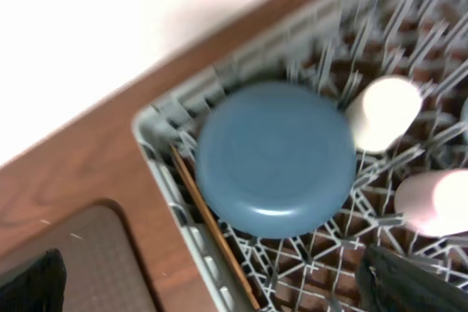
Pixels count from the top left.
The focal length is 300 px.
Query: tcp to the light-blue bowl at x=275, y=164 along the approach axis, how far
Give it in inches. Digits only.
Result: 9.0
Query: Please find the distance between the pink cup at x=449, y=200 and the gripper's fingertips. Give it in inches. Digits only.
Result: 11.8
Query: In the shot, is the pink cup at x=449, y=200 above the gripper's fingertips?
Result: yes
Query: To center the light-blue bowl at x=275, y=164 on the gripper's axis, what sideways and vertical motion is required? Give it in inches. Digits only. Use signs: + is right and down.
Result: [+2.9, +2.6]
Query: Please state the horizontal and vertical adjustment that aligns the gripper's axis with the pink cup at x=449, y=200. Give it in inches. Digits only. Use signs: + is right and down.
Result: [+9.1, +3.1]
